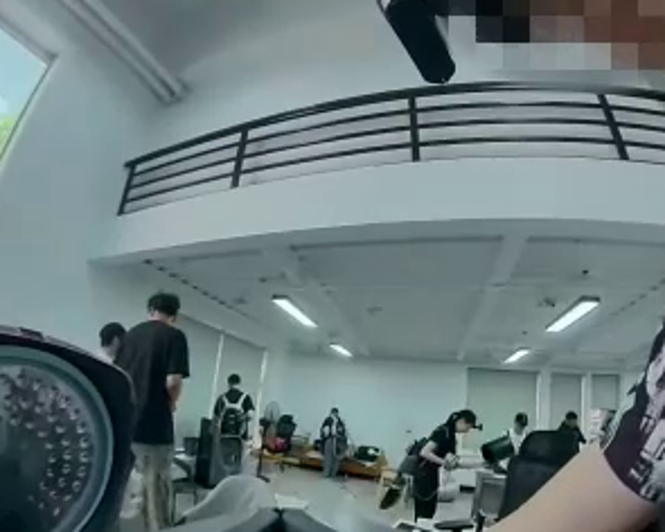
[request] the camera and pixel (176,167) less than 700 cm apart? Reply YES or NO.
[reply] YES
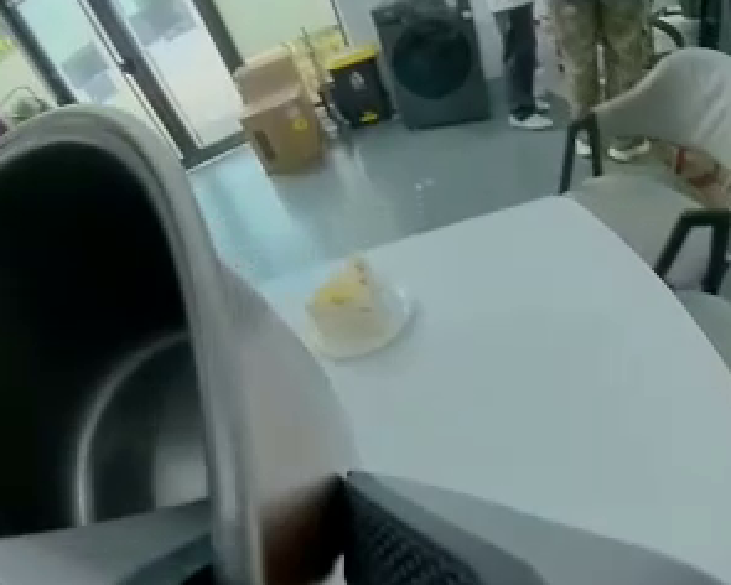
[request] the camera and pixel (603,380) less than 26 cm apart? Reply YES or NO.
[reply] NO
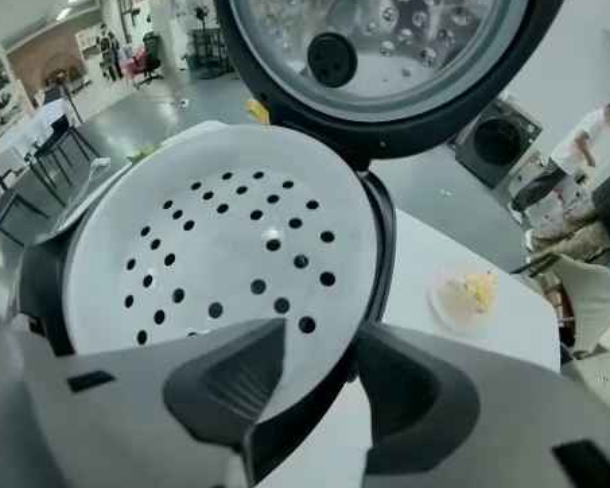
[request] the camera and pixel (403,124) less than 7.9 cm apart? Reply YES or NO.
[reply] NO
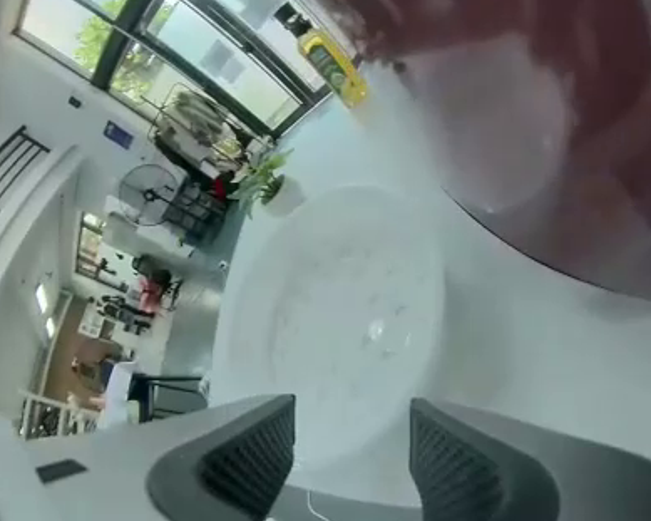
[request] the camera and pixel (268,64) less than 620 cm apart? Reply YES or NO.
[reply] YES
